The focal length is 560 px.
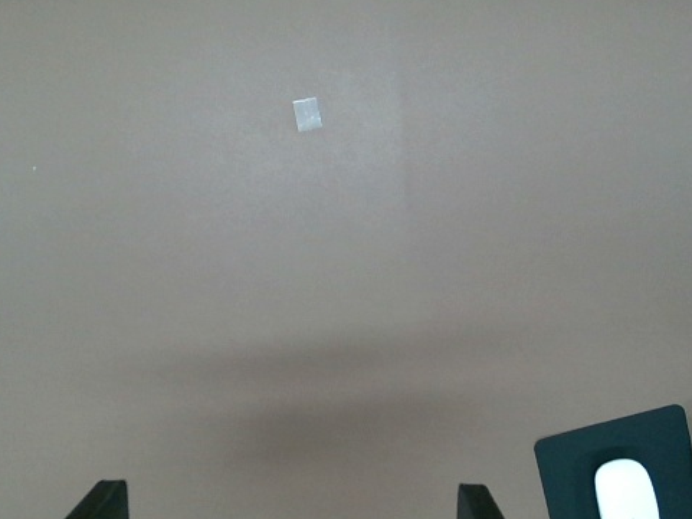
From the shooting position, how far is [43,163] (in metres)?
0.55

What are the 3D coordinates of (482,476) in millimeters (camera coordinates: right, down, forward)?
(145, 231, 585)

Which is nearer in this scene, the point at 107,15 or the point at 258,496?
the point at 107,15

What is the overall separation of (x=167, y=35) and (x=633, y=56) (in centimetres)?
45.6

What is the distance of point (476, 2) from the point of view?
0.55m

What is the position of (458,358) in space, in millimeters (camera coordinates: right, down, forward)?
(116, 103, 576)

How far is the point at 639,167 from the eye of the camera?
0.57m

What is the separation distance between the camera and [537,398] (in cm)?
58.1

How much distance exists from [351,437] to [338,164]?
283 mm

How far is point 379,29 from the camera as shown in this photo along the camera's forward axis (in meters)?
0.55

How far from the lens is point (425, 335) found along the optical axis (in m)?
0.57

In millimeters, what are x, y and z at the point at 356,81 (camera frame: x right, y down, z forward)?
(9, -174, 554)

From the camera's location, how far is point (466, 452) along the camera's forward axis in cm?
58.3

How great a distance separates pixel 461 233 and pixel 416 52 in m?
0.18

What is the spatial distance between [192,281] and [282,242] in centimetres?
10.1

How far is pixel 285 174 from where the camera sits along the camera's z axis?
1.835ft

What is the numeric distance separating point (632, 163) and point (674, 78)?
9.0cm

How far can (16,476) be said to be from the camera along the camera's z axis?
57.3 centimetres

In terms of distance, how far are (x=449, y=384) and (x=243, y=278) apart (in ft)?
0.79
